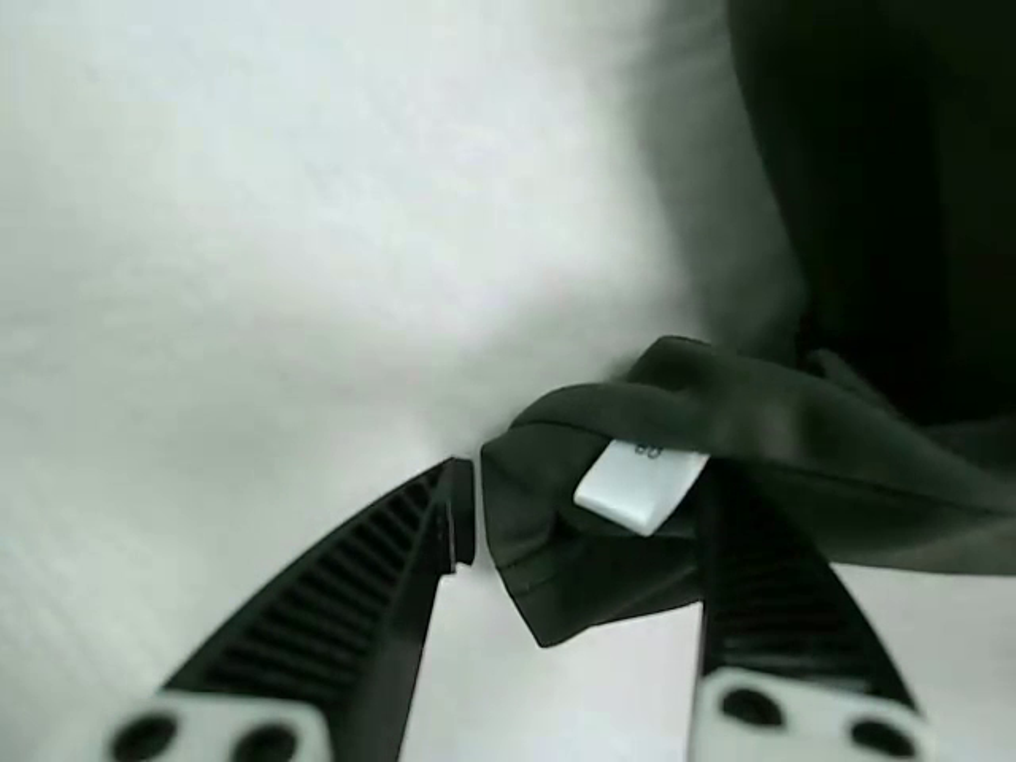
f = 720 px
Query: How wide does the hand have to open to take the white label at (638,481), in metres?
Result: 0.015 m
